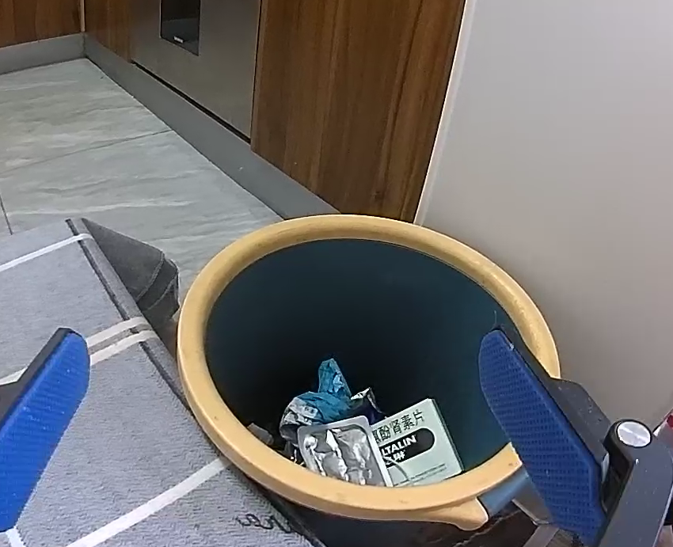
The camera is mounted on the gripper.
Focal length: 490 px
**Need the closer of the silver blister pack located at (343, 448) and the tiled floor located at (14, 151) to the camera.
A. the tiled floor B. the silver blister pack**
B

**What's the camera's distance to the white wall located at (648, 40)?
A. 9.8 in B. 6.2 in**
A

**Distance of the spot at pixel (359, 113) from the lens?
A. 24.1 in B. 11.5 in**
A

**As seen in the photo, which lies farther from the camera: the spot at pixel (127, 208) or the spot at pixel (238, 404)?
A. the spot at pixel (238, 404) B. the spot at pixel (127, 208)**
B

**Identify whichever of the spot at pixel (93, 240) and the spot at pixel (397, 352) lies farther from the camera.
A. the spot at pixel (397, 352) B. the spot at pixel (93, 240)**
A

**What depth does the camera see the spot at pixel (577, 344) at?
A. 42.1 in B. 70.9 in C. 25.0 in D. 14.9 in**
D

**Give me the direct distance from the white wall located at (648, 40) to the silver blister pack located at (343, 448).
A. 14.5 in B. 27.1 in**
A

